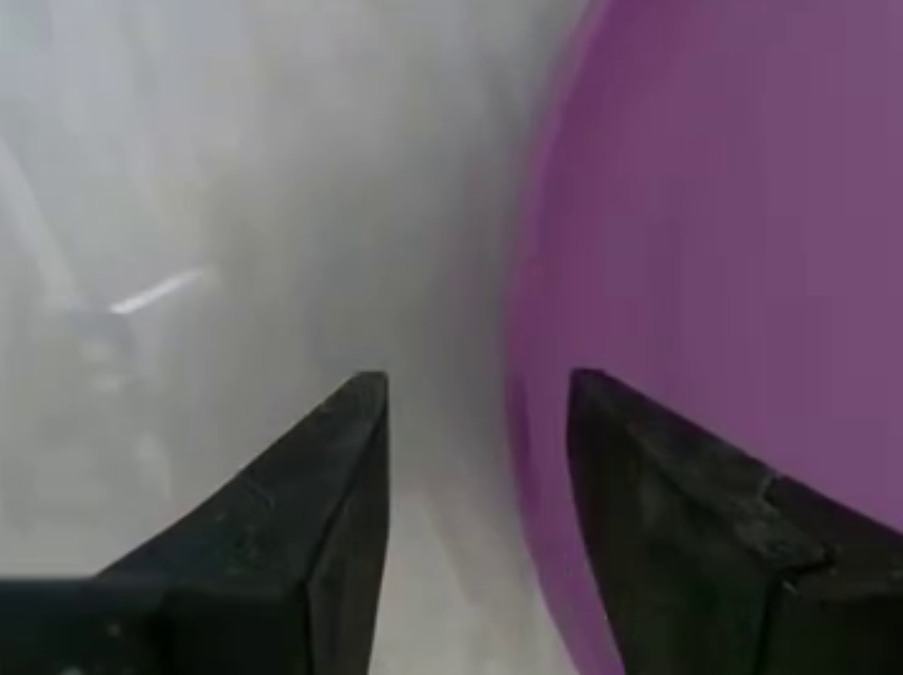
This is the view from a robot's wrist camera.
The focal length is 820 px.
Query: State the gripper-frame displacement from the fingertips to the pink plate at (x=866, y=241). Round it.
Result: The move is 8 centimetres to the right, 1 centimetre up and 5 centimetres forward.
